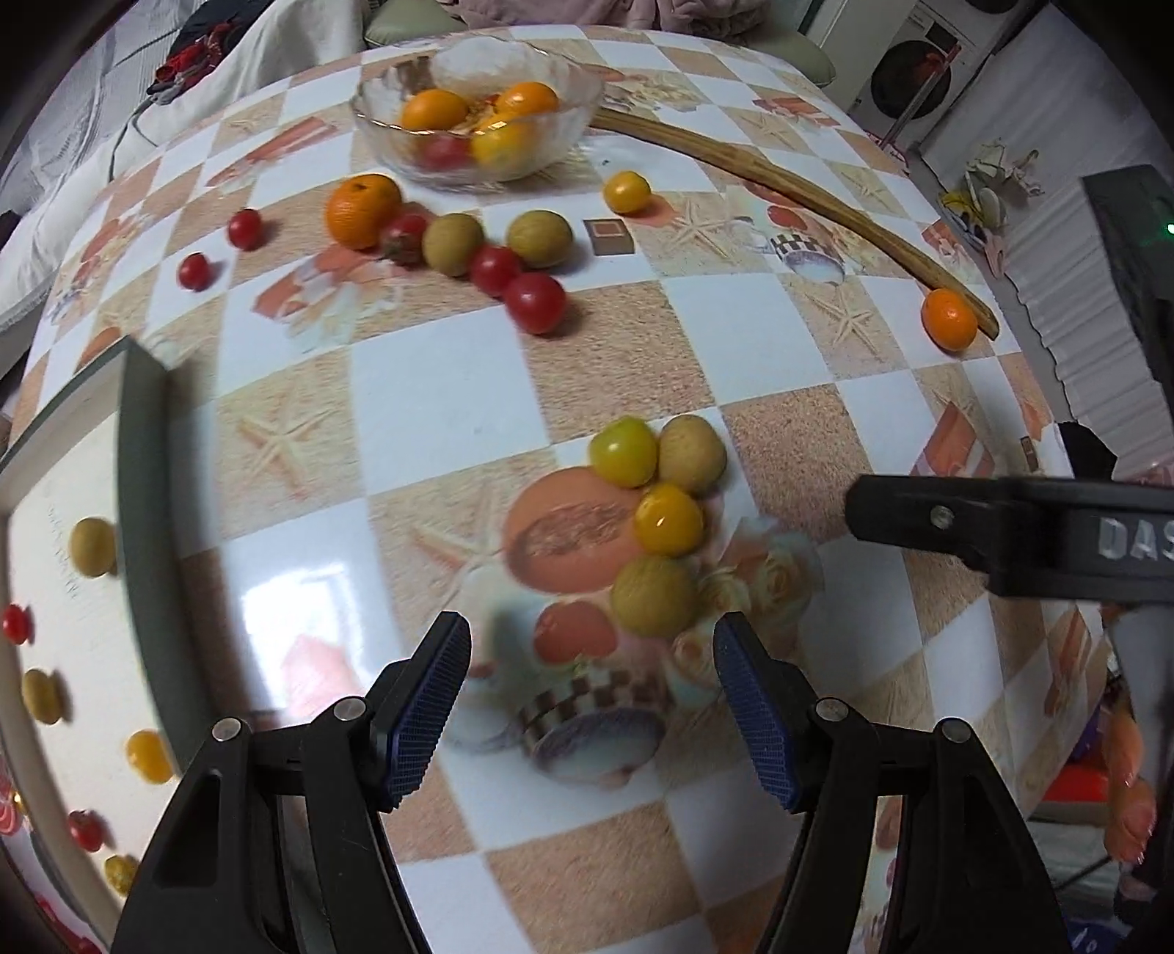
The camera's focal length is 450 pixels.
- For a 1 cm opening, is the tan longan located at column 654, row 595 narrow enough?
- no
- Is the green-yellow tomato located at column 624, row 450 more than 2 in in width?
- no
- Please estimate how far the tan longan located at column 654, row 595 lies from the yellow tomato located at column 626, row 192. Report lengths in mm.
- 176 mm
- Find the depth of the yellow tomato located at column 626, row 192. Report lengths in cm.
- 17.4 cm
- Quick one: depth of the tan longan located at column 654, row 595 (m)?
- 0.126 m
